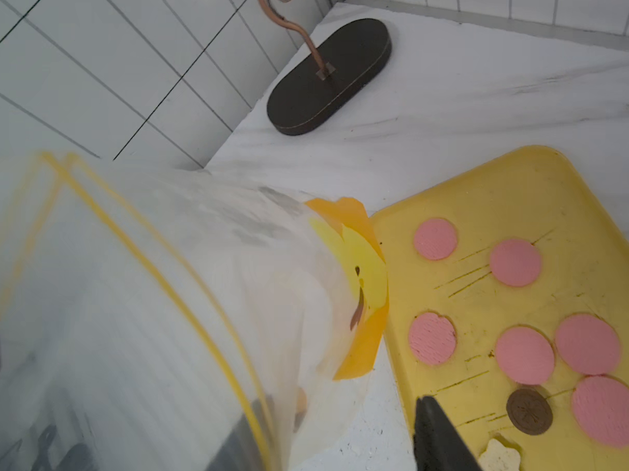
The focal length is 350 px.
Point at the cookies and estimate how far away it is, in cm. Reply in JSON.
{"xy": [525, 353], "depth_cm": 29.0}
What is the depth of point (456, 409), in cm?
29.4
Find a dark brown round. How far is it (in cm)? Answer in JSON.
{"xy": [529, 411], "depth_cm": 27.2}
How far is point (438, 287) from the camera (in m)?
0.34
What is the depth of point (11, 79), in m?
0.41
